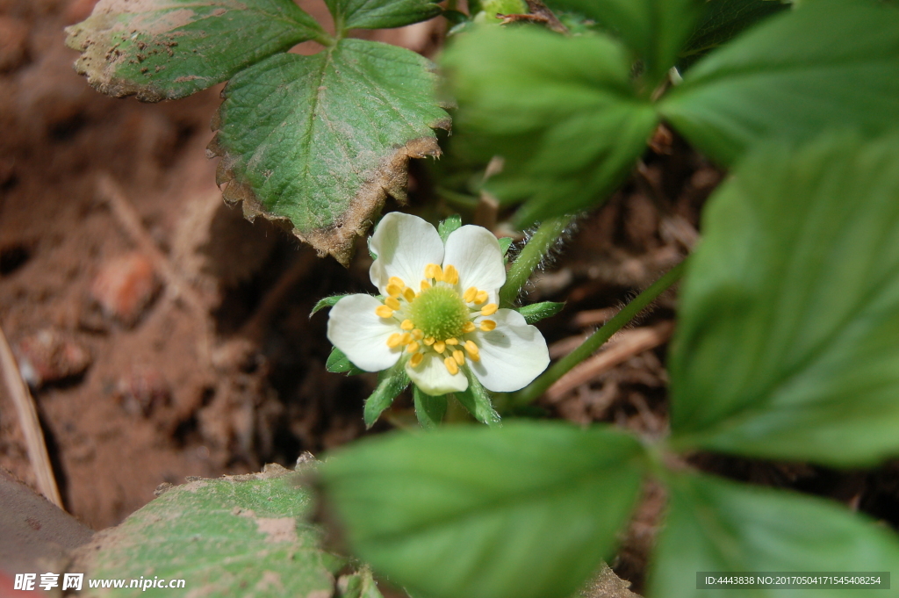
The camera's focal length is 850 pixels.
Distance from the twig on soil located at (156, 257) to the hairy flower stem located at (594, 339)? 74 millimetres
will need to grip the strawberry flower located at (437, 311), how wide is it 21 millimetres
Let me know the depth of the hairy flower stem located at (594, 339). 98 millimetres
how wide the small stone located at (125, 287) is? 9 millimetres
Estimate the camera's range to the small stone located at (125, 287). 133 millimetres
How far is the strawberry flower located at (437, 311) from me, looking through this camera? 90 millimetres
So how long's the twig on soil located at (156, 257)? 35 millimetres
What's the as-the-crow-flies distance from the small stone located at (125, 287) to the strawberry flower located at (437, 311)? 65 millimetres
